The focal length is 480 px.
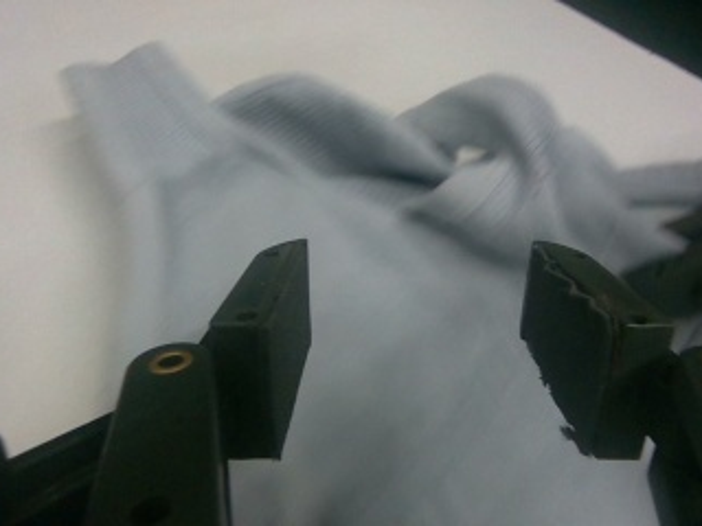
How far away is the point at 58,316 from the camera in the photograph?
185 mm

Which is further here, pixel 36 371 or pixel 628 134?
pixel 628 134

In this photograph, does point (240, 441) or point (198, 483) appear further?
point (240, 441)

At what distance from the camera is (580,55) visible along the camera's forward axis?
0.376 meters

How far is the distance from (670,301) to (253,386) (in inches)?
5.68

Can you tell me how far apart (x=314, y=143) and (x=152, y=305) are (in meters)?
0.096

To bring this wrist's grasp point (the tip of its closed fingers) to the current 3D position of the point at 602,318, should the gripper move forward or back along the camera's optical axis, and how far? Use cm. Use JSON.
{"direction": "back", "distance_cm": 4.2}

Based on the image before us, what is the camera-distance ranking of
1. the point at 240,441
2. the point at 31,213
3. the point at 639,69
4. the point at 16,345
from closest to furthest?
the point at 240,441 < the point at 16,345 < the point at 31,213 < the point at 639,69

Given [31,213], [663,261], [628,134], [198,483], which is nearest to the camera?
[198,483]

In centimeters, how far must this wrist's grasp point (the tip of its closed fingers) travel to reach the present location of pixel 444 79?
25.7

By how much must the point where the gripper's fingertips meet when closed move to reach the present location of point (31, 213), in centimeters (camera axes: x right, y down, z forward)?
(-15.5, -2.9, 10.1)

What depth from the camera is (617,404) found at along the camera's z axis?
6.9cm

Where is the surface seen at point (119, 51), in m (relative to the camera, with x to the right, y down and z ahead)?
(-0.144, -0.132, 0.304)

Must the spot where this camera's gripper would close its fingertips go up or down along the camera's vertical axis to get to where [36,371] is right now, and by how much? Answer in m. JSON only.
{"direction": "down", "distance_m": 0.030}

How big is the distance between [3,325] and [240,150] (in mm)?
113

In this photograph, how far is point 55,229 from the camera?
0.211m

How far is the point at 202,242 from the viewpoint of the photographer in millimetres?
191

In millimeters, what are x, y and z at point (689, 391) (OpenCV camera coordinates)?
(44, 17, 60)

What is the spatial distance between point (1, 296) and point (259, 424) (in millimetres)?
165

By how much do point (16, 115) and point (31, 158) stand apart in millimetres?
39

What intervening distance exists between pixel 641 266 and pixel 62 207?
9.37 inches

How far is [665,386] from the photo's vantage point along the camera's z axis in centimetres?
6.5

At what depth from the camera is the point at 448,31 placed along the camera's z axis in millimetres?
376

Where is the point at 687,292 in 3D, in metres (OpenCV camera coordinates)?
(0.110, 0.010, 0.149)

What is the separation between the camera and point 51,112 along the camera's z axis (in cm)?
25.9

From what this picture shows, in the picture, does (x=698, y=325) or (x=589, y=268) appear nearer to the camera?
(x=589, y=268)

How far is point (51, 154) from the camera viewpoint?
0.239 meters
